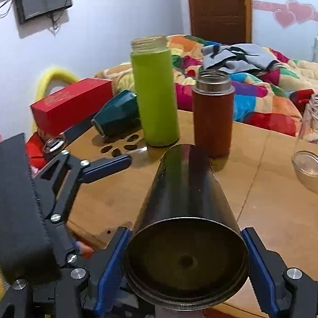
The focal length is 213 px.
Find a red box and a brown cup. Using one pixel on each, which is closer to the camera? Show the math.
Red box: at (71, 109), depth ≈ 59.2 cm
Brown cup: at (212, 112), depth ≈ 28.0 cm
Comparison: 28.0 < 59.2
Answer: brown cup
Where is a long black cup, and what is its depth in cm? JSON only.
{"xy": [184, 212], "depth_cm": 9.7}
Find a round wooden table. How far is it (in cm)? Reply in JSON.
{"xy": [287, 212], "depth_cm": 25.9}
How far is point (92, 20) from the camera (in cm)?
124.4
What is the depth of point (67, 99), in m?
0.571
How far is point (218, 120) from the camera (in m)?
0.290
